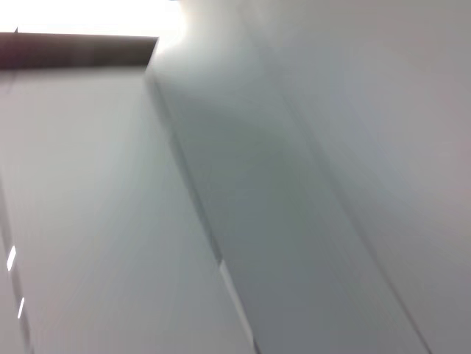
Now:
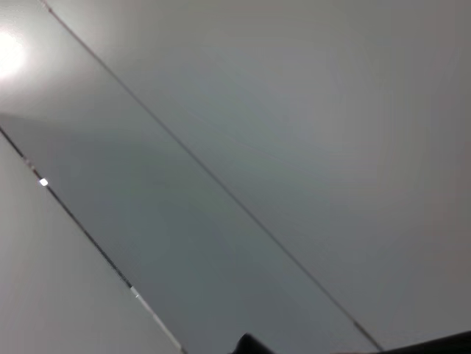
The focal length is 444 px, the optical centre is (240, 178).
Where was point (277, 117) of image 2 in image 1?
[422, 145]
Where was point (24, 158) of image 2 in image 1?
[170, 119]
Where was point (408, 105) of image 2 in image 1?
out of view
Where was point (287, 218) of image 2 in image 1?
[398, 236]
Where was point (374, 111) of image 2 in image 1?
out of view
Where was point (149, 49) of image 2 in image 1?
[321, 58]
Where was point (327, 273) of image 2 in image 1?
[420, 296]
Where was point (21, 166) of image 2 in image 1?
[165, 124]
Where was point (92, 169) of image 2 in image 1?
[227, 145]
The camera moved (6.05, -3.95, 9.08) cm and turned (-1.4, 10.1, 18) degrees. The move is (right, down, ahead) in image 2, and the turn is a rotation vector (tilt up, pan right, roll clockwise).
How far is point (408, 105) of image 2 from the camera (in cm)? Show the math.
Match in image 1: out of view, so can't triangulate
Depth ≈ 41.1 cm
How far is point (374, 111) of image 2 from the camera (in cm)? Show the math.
Match in image 1: out of view, so can't triangulate
Depth ≈ 43.3 cm
